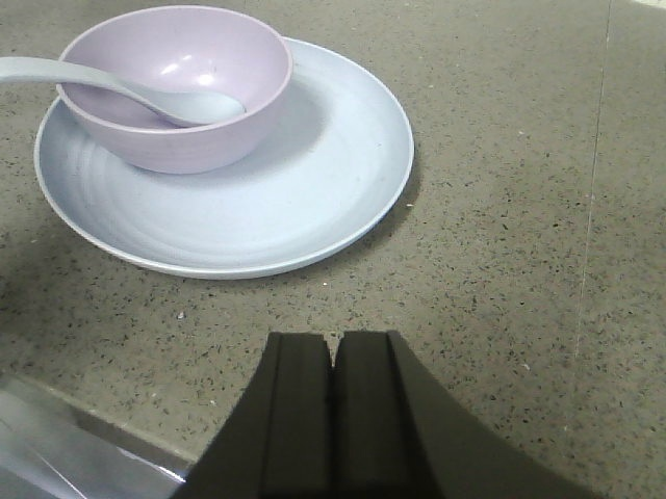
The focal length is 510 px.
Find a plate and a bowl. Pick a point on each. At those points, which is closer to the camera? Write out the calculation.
Plate: at (276, 212), depth ≈ 30.5 cm
Bowl: at (183, 47), depth ≈ 35.5 cm
Depths: 30.5 < 35.5
Closer: plate
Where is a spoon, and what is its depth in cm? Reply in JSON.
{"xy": [181, 108], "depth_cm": 33.7}
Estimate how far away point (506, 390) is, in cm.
25.1
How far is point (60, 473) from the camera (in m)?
0.22
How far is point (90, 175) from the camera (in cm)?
30.3
